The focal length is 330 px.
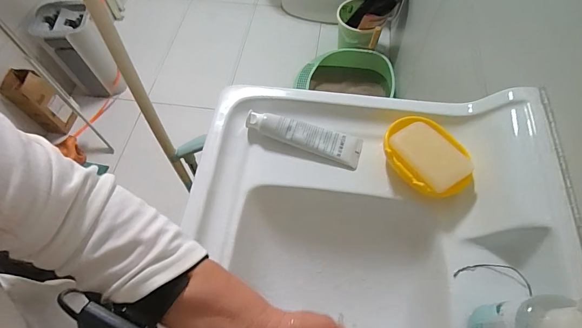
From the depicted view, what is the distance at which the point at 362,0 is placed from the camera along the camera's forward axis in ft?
5.071

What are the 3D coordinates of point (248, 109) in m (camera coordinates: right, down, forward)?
(-0.069, -0.089, 0.536)

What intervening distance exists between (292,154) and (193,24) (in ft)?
6.908

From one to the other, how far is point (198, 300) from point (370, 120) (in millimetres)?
368

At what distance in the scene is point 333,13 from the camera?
5.791 feet

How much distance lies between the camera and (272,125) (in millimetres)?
523

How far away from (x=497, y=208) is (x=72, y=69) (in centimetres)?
177.5

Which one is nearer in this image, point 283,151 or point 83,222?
point 83,222

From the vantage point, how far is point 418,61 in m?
1.682

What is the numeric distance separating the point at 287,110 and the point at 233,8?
1.911 m

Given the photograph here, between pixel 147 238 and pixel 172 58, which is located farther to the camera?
pixel 172 58

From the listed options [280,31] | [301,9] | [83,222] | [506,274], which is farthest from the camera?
[280,31]

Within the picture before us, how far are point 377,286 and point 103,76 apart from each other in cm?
161.1

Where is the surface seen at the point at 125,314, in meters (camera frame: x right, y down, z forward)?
(-0.141, 0.129, 0.282)

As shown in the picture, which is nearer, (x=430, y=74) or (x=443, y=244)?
(x=443, y=244)

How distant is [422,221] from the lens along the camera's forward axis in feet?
1.585

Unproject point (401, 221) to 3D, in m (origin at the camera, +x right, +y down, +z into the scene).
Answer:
(0.166, 0.086, 0.495)

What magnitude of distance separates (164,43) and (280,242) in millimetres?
2220

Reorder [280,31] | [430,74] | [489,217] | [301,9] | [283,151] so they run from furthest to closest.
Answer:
[280,31]
[301,9]
[430,74]
[489,217]
[283,151]

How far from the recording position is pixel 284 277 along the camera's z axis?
0.542m

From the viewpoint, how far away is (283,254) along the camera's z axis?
54.2cm

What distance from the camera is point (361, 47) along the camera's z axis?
1.494m

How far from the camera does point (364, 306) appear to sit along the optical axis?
52.4 centimetres
